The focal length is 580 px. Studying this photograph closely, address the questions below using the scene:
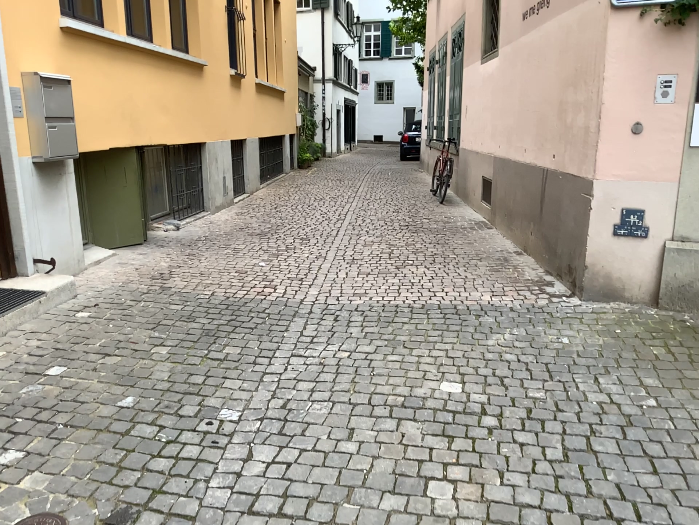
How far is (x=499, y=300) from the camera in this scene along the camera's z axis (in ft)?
14.7

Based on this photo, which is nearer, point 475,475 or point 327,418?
point 475,475

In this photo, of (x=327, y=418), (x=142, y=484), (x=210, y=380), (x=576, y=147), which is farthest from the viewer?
(x=576, y=147)

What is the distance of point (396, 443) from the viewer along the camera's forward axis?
8.44 ft

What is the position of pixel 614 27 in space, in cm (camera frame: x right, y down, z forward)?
(185, -161, 396)

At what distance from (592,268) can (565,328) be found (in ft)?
2.33

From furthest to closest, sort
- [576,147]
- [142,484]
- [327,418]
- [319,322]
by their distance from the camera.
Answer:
[576,147] → [319,322] → [327,418] → [142,484]

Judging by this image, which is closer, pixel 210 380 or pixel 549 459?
pixel 549 459

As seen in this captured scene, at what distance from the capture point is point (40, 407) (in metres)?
2.79

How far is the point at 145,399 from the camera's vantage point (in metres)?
2.94

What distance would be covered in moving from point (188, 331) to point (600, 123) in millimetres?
3223

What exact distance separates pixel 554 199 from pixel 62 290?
4.06 meters

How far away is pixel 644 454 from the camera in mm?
2434

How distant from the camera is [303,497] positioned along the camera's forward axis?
7.25ft

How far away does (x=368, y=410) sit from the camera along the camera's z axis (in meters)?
2.87

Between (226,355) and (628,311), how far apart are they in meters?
2.80

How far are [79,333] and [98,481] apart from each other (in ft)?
5.50

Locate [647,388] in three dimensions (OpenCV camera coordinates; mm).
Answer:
(1562, 645, 2980)

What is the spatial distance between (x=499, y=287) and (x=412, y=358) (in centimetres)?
163

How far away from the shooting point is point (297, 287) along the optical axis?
16.4ft

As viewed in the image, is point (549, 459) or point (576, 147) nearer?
point (549, 459)

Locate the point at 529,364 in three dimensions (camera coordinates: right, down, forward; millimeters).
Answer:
(1071, 580, 3332)

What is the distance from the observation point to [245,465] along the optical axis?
243 centimetres
